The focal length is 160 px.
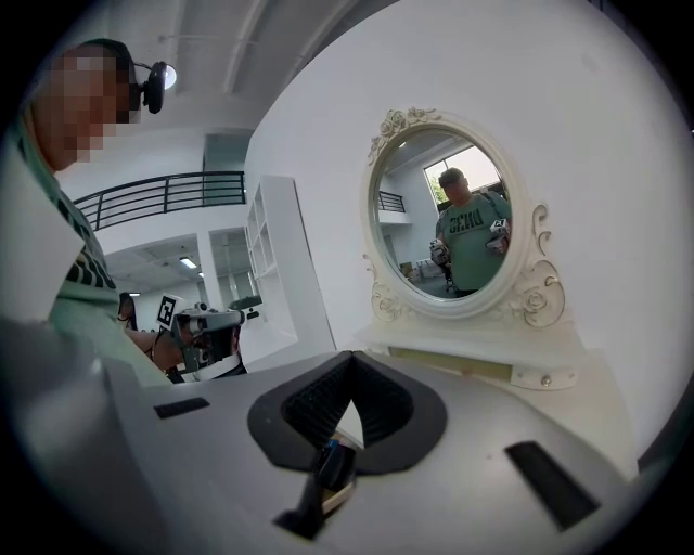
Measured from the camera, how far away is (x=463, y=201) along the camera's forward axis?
1.310ft

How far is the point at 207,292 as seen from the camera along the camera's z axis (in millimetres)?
2273

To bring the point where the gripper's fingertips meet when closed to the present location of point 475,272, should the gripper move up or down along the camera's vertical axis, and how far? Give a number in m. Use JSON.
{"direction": "up", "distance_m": 0.057}

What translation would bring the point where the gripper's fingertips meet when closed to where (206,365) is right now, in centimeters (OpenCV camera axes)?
(-25.9, 11.8, 11.7)

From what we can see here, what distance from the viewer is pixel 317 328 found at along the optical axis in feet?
3.642

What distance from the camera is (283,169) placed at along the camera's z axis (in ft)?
4.102

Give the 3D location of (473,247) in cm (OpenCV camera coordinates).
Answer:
(36.0, -7.7, 40.9)

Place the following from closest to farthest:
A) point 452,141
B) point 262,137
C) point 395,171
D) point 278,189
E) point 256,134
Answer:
1. point 452,141
2. point 395,171
3. point 278,189
4. point 262,137
5. point 256,134

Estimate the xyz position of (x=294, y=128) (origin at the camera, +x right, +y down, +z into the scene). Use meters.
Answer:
(-0.422, -1.119, 0.980)

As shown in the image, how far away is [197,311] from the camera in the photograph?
0.806 ft

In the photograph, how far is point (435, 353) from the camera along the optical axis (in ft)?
1.387

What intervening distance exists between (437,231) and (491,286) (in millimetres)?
235

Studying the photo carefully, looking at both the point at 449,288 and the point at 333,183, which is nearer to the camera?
the point at 449,288

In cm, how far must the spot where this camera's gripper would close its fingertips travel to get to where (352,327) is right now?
86.7

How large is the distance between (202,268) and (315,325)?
102.02 inches

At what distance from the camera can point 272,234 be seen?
3.298 feet

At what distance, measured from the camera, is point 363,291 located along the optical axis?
30.78 inches

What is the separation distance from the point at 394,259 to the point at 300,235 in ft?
2.481

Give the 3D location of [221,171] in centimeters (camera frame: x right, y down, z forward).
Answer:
(-276.3, -221.5, 267.6)

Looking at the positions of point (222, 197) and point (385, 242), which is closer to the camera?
point (385, 242)

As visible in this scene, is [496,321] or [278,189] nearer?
[496,321]

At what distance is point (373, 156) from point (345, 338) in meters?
1.012

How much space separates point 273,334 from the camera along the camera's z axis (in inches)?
50.86

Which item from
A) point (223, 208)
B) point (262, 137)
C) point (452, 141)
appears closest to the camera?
point (452, 141)

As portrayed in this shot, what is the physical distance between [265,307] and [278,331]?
1.469ft

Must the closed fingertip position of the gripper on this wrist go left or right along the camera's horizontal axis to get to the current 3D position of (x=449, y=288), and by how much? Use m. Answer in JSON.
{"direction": "right", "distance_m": 0.333}

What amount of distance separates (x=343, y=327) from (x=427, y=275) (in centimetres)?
67.3
